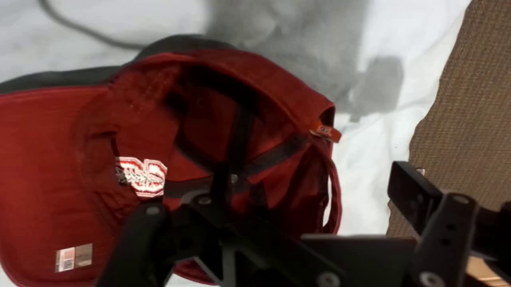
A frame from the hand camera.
the pale sticker at 73,258 or the orange tag nearer to camera
Reply in plain English. -> The closer one is the orange tag.
